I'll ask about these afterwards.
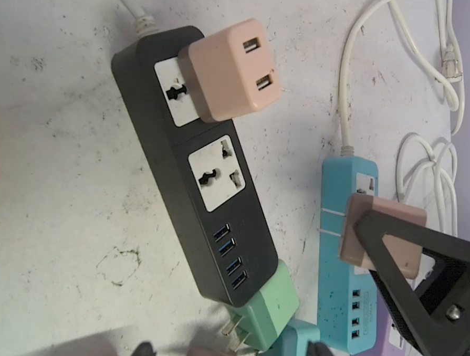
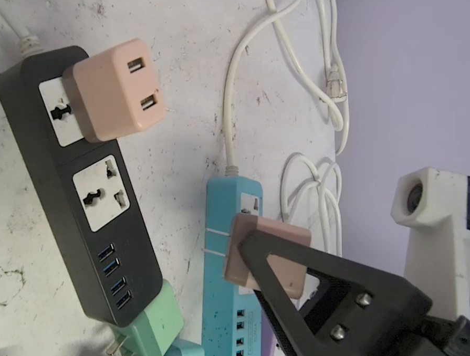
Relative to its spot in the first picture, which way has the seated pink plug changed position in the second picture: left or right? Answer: Left.
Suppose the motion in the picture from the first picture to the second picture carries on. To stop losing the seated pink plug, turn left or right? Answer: Left.
